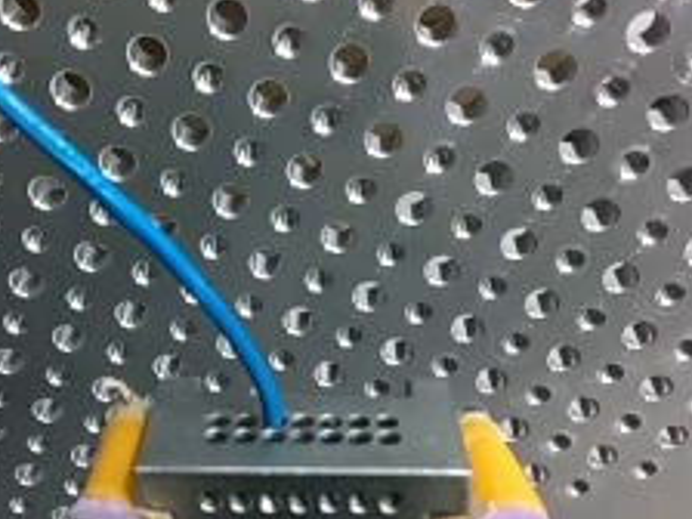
Which one is deeper in the image, the connector at (304, 480) or point (542, 223)?
Point (542, 223).
What depth does the camera see point (415, 335) at (inches)? A rough figure will do.
10 in.
Estimate the depth separation of point (406, 332) relative to point (387, 421). Use inches. A rough figure will do.
5 in.
Estimate the real-world distance between point (26, 162) and point (387, 421). Use inches. A rough figure will do.
5 in.
Of point (288, 498) and point (26, 162), which lies nearer to the camera?
Point (288, 498).
Could you estimate how far point (233, 424) is from the camera (inches)? A rough figure will do.
5 in.
